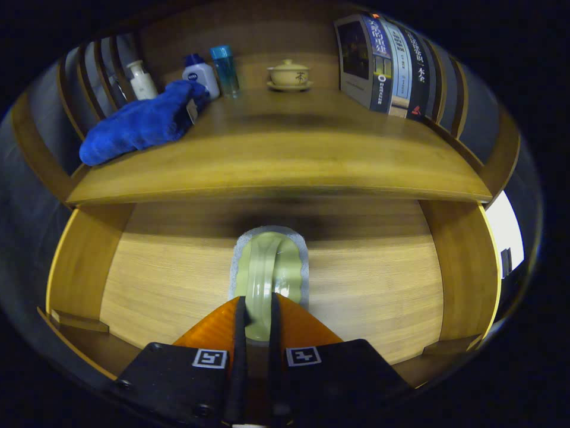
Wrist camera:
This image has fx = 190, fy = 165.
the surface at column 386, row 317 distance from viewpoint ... 16.3 centimetres
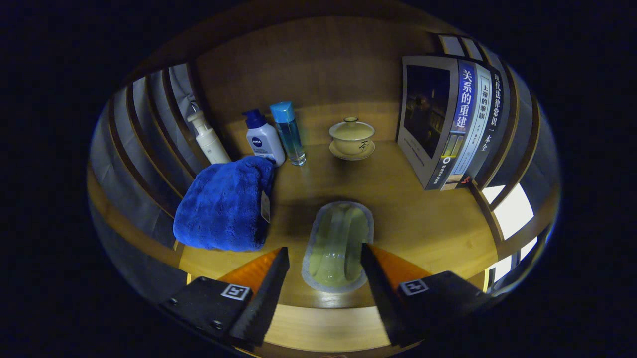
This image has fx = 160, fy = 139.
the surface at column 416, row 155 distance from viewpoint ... 23.2 centimetres
